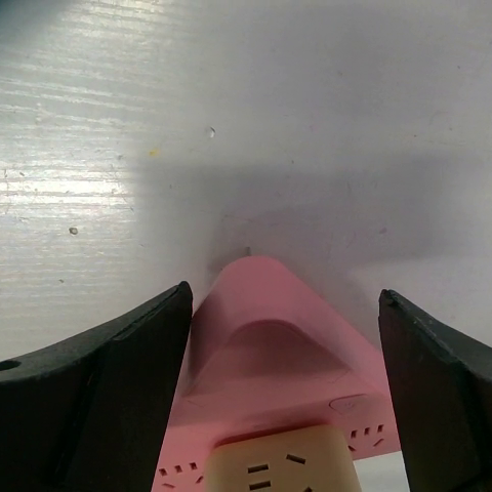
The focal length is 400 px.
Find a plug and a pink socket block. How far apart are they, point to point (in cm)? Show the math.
Plug: at (282, 463), depth ≈ 14.8 cm
Pink socket block: at (272, 349), depth ≈ 13.1 cm
Gap across the image ≈ 4.7 cm
Depth gap = 14.8 - 13.1 = 1.7 cm
Distance = √(gap across the image² + depth gap²) = √(4.7² + 1.7²) = 5.0 cm
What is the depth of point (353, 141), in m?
0.153
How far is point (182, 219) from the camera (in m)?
0.155
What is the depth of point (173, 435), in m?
0.151
